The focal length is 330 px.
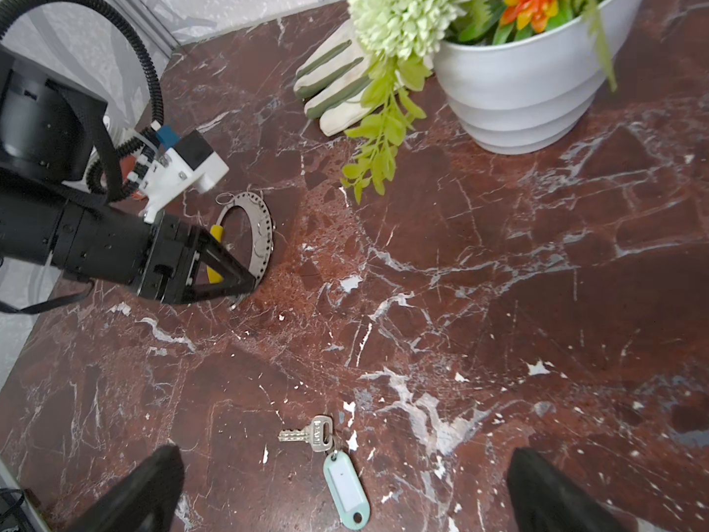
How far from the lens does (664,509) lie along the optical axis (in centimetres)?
18.2

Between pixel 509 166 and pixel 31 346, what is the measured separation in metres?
0.709

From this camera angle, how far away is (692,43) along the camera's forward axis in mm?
259

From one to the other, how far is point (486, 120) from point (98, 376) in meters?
0.509

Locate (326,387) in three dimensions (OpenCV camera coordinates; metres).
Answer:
(-0.024, 0.097, 0.282)

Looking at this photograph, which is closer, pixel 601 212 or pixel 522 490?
pixel 522 490

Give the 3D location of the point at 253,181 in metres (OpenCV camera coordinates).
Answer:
(-0.128, -0.099, 0.415)

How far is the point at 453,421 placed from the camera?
0.770ft

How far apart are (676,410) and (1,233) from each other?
423mm

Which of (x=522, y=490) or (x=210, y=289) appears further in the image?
(x=210, y=289)

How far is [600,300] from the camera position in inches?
8.89

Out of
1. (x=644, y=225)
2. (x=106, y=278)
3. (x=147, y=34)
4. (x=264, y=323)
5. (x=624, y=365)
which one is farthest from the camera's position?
(x=147, y=34)

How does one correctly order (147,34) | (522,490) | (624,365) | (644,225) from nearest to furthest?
(522,490)
(624,365)
(644,225)
(147,34)

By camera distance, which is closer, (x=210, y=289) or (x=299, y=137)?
(x=210, y=289)

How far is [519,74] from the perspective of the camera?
196 mm

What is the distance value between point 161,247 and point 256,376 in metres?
0.140

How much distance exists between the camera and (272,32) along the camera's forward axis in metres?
0.522

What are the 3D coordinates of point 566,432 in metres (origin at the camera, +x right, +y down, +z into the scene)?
(0.129, 0.095, 0.209)

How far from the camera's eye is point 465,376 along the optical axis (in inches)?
9.52

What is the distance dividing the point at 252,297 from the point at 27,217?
0.186 meters

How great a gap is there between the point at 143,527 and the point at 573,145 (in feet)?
1.070

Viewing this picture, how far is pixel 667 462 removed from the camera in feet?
0.615

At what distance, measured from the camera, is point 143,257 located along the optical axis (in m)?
0.263
